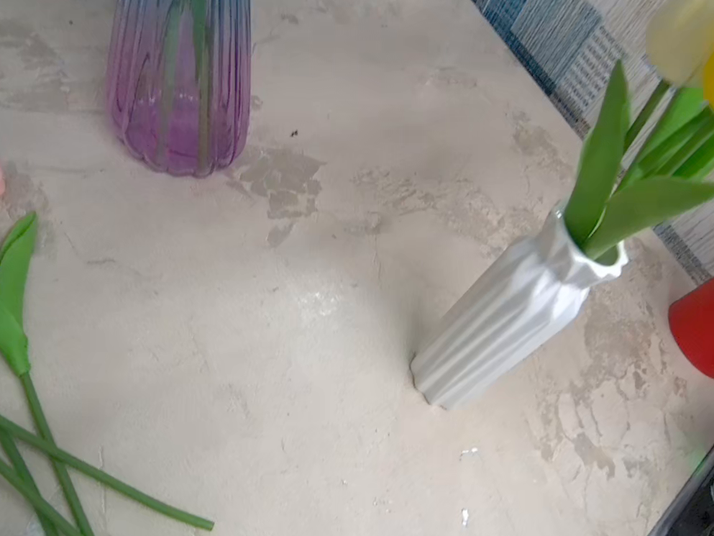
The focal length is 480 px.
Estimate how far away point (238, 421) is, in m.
0.328
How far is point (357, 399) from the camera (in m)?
0.373
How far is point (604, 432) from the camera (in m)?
0.467
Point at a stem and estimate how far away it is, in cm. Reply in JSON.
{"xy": [46, 510], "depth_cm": 26.0}
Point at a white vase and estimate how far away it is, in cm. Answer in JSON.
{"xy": [525, 300], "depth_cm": 28.7}
